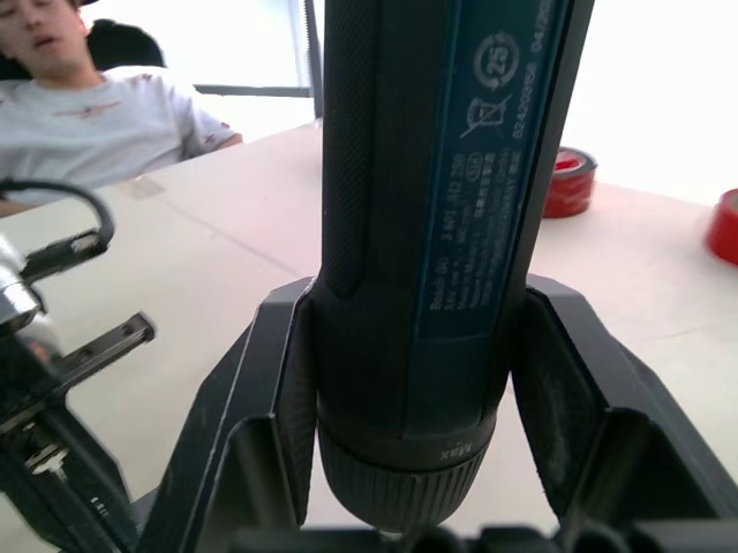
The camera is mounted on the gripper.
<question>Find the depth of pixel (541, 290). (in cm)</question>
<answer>7.7 centimetres</answer>
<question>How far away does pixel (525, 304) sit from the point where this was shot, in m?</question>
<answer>0.078 metres</answer>
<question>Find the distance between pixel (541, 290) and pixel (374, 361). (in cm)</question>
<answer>3.2 centimetres</answer>
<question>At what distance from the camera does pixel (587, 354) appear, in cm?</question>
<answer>6.3 centimetres</answer>
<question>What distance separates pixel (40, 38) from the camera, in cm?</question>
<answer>85.8 centimetres</answer>
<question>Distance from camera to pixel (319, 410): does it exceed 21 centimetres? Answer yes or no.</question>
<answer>no</answer>
